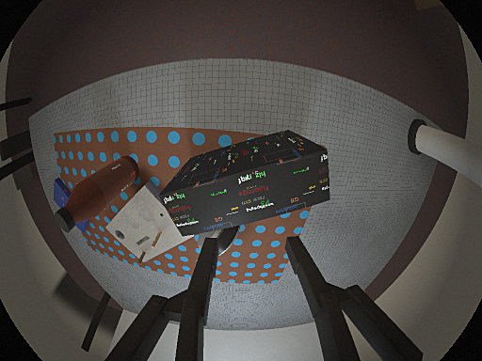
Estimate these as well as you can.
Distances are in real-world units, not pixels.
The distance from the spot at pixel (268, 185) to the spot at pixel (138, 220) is 28.6 cm.
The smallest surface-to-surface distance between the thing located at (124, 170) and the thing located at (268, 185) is 10.8 cm.
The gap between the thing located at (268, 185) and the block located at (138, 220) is 7.5 cm.
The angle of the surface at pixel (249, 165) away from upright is 1 degree.
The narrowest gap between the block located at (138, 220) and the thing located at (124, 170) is 1.9 cm.
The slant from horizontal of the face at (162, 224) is 0 degrees.
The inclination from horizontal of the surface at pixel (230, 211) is 0 degrees.
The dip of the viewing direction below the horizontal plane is 65 degrees.
